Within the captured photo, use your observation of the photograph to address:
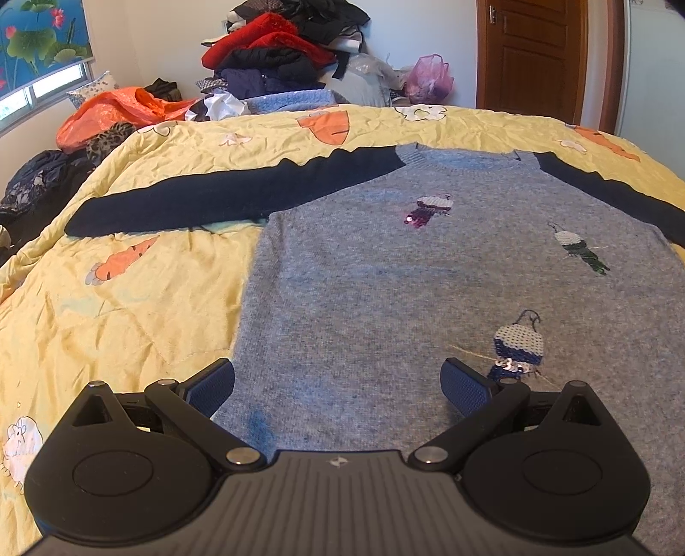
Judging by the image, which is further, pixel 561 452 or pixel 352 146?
pixel 352 146

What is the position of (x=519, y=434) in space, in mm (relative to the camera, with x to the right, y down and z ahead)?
(42, 35, 60)

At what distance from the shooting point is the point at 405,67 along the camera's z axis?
5.633 feet

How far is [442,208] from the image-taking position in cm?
29.0

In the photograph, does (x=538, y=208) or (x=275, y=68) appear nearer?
(x=538, y=208)

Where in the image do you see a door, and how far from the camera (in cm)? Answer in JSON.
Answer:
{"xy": [531, 56], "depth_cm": 150.5}

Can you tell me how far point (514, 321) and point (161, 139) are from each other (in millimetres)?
685

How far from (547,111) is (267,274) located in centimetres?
257.5

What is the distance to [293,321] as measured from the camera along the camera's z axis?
0.686 ft

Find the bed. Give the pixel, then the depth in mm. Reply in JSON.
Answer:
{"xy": [107, 308], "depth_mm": 240}

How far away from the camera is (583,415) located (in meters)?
0.07

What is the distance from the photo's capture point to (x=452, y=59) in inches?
67.33

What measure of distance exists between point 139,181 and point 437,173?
0.46 metres

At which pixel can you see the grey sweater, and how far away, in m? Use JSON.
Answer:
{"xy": [407, 278], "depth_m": 0.227}

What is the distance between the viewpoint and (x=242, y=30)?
1192 millimetres

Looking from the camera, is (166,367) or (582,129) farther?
(582,129)

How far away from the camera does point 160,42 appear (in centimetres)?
172.3

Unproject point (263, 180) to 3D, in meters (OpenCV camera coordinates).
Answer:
(-0.088, -0.124, 0.358)

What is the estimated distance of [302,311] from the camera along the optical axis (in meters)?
0.21

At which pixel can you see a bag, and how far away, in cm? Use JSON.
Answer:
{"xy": [428, 79], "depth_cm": 158.7}

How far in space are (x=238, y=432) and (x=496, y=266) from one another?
213 mm
